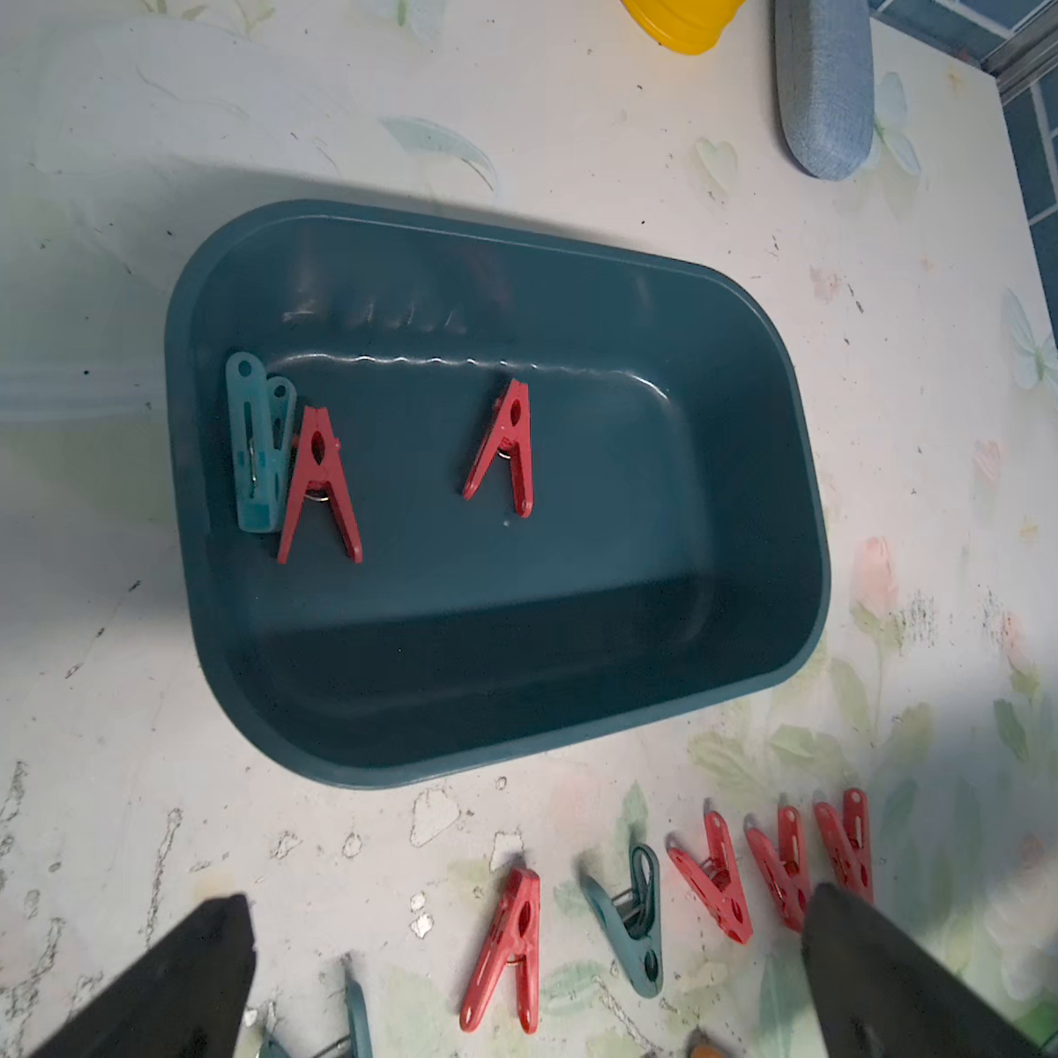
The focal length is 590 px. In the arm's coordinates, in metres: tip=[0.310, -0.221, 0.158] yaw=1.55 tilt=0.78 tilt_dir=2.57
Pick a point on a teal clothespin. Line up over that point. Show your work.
Teal clothespin: pixel (260, 398)
Spot straight below the gripper: (395, 802)
Error right in the image ≈ -0.040 m
Error up in the image ≈ 0.119 m
Image right, in the arm's axes = (cos(yaw), sin(yaw)) = (cos(1.55), sin(1.55)) = (0.021, 1.000)
Image up, in the arm's axes = (-sin(yaw), cos(yaw)) = (-1.000, 0.021)
Move = error right · image right + error up · image up = -0.040 · (0.021, 1.000) + 0.119 · (-1.000, 0.021) = (-0.120, -0.038) m
New position = tip + move = (0.310, -0.221) + (-0.120, -0.038) = (0.190, -0.259) m
Length of the move = √((-0.120)² + (-0.038)²) = 0.126 m
Already lined up (within 0.02 m)? 0.126 ≥ 0.02, so no
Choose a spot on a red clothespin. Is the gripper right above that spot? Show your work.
Red clothespin: pixel (319, 475)
Spot straight below the gripper: (395, 802)
Error right in the image ≈ -0.019 m
Error up in the image ≈ 0.101 m
Image right, in the arm's axes = (cos(yaw), sin(yaw)) = (cos(1.55), sin(1.55)) = (0.021, 1.000)
Image up, in the arm's axes = (-sin(yaw), cos(yaw)) = (-1.000, 0.021)
Move = error right · image right + error up · image up = -0.019 · (0.021, 1.000) + 0.101 · (-1.000, 0.021) = (-0.101, -0.017) m
New position = tip + move = (0.310, -0.221) + (-0.101, -0.017) = (0.209, -0.238) m
Length of the move = √((-0.101)² + (-0.017)²) = 0.102 m
Lined up (within 0.02 m)? 0.102 ≥ 0.02, so no
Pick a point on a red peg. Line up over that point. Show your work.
Red peg: pixel (507, 443)
Spot straight below the gripper: (395, 802)
Error right in the image ≈ 0.058 m
Error up in the image ≈ 0.125 m
Image right, in the arm's axes = (cos(yaw), sin(yaw)) = (cos(1.55), sin(1.55)) = (0.021, 1.000)
Image up, in the arm's axes = (-sin(yaw), cos(yaw)) = (-1.000, 0.021)
Move = error right · image right + error up · image up = 0.058 · (0.021, 1.000) + 0.125 · (-1.000, 0.021) = (-0.124, 0.061) m
New position = tip + move = (0.310, -0.221) + (-0.124, 0.061) = (0.186, -0.160) m
Length of the move = √((-0.124)² + 0.061²) = 0.138 m
Already lined up (within 0.02 m)? 0.138 ≥ 0.02, so no
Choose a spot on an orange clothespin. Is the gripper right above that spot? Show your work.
Orange clothespin: pixel (713, 879)
Spot straight below the gripper: (395, 802)
Error right in the image ≈ 0.173 m
Error up in the image ≈ -0.058 m
Image right, in the arm's axes = (cos(yaw), sin(yaw)) = (cos(1.55), sin(1.55)) = (0.021, 1.000)
Image up, in the arm's axes = (-sin(yaw), cos(yaw)) = (-1.000, 0.021)
Move = error right · image right + error up · image up = 0.173 · (0.021, 1.000) + (-0.058) · (-1.000, 0.021) = (0.062, 0.172) m
New position = tip + move = (0.310, -0.221) + (0.062, 0.172) = (0.372, -0.049) m
Length of the move = √(0.062² + 0.172²) = 0.183 m
Lined up (within 0.02 m)? 0.183 ≥ 0.02, so no
